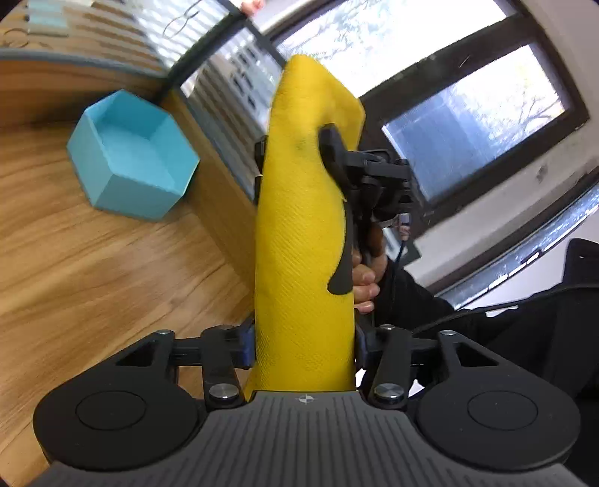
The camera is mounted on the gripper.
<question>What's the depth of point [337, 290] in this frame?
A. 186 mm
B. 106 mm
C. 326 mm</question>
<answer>B</answer>
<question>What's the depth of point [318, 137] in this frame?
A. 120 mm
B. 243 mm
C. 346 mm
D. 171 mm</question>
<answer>A</answer>
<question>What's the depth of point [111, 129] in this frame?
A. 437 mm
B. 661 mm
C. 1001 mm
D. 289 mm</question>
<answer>A</answer>
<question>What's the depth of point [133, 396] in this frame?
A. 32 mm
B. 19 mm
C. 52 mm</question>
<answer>C</answer>
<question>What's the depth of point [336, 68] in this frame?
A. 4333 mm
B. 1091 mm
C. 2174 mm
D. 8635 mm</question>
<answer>B</answer>
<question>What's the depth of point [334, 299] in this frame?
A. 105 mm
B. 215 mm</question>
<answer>A</answer>
